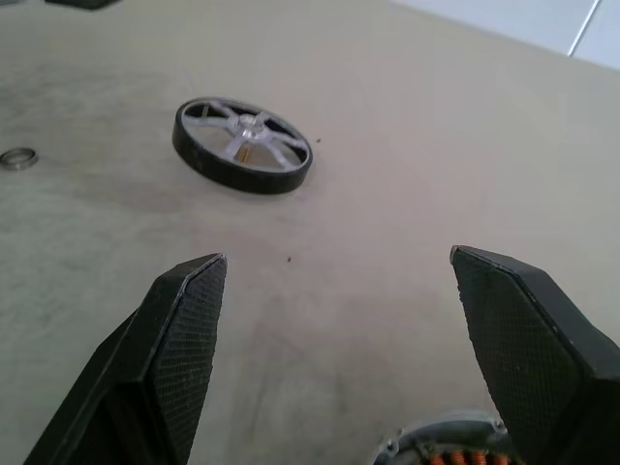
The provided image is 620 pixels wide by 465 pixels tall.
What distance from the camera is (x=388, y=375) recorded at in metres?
0.132

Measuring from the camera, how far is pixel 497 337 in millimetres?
79

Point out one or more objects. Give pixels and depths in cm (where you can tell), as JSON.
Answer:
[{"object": "rotor", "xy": [244, 145], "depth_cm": 20.8}, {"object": "small metal ring", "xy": [16, 158]}]

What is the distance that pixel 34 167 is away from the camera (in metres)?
0.186

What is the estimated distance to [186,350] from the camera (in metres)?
0.071

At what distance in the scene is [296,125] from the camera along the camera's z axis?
0.846ft

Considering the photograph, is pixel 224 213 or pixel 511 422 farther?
pixel 224 213

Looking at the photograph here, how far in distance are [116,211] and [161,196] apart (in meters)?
0.022

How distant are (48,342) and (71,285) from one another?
26mm

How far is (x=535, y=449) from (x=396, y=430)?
60mm

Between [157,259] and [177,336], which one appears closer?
[177,336]

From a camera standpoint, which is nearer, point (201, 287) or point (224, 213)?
point (201, 287)

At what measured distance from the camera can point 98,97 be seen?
231mm

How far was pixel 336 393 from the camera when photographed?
0.128 m

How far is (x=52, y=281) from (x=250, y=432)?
9.4cm

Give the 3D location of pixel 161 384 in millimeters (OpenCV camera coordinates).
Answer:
(-23, 24, 61)

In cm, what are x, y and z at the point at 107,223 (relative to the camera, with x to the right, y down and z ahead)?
(-8.8, -0.4, 17.0)

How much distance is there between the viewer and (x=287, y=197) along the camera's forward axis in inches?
8.09
